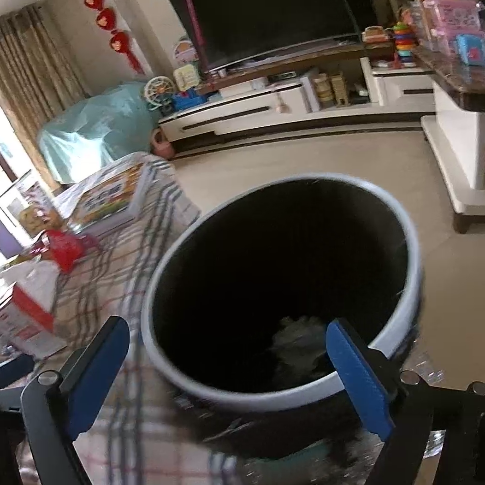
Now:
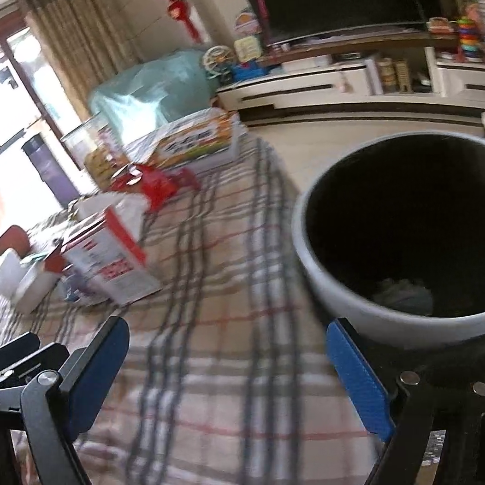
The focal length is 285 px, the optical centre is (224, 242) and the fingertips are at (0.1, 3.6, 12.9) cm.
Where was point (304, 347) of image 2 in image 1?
[146, 402]
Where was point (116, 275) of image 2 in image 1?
[30, 337]
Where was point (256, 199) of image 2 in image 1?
[136, 262]
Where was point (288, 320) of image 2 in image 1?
[137, 378]
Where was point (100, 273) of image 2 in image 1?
[18, 335]
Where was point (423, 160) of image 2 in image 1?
[298, 207]
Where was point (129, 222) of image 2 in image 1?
[40, 289]
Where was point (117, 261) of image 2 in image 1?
[28, 326]
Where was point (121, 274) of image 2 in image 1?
[33, 336]
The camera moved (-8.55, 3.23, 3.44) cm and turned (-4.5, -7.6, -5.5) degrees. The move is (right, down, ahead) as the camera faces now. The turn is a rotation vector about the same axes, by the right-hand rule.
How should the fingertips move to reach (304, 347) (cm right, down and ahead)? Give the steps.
In image 1: (146, 402)
Lens distortion: too large to triangulate
Depth ≈ 15.0 cm
Right of the camera ≈ 4.5 cm
Down from the camera ≈ 6.0 cm
Offset = (right, down, depth) − fingertips = (4.5, 6.0, 15.0) − (0.1, 3.6, 12.9) = (4.4, 2.4, 2.1) cm
If I closed now, would that point be between the fingertips? no
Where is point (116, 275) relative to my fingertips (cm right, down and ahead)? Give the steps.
In image 1: (30, 337)
Lens distortion: too large to triangulate
Depth ≈ 23.1 cm
Right of the camera ≈ -9.3 cm
Down from the camera ≈ 2.9 cm
Offset = (right, down, depth) − fingertips = (-9.3, 2.9, 23.1) − (0.1, 3.6, 12.9) = (-9.4, -0.7, 10.2) cm
If I closed now, would that point be between the fingertips? no
